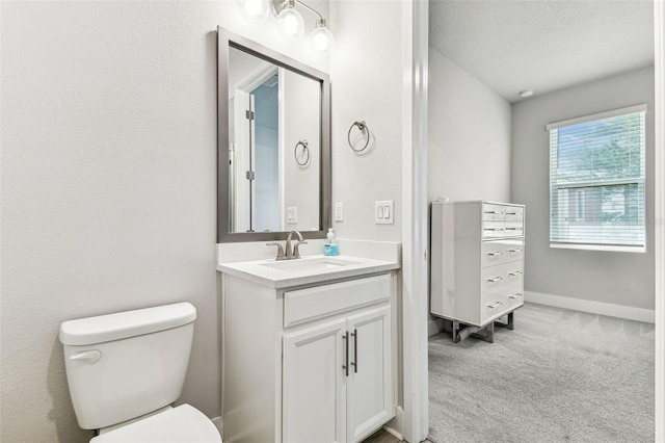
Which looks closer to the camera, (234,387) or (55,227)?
(55,227)

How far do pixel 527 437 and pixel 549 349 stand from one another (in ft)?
4.28

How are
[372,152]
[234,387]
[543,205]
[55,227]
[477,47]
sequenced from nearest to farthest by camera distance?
[55,227], [234,387], [372,152], [477,47], [543,205]

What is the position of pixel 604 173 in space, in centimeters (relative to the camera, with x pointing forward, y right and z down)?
(339, 296, -53)

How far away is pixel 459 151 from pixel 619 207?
1847 millimetres

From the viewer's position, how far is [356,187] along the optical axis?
1.79 metres

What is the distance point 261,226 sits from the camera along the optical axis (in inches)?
67.3

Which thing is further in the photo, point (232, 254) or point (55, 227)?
point (232, 254)

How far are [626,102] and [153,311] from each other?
182 inches

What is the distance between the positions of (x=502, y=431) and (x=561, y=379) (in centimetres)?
85

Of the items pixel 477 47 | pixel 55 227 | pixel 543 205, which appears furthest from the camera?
pixel 543 205

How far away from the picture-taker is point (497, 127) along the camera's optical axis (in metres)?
3.79

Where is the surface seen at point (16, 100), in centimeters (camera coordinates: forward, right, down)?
(108, -109, -42)

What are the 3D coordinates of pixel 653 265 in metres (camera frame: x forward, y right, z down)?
(3.10, 3.19, 0.44)

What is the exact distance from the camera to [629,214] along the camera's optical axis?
325cm

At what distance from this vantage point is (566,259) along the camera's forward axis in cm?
368

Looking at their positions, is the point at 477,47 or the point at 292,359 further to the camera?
the point at 477,47

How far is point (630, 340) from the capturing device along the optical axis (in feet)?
8.95

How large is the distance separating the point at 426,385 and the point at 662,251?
110 centimetres

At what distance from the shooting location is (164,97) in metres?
1.37

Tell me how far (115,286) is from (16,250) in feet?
1.07

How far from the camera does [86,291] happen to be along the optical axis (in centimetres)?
120

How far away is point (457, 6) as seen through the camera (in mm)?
2316
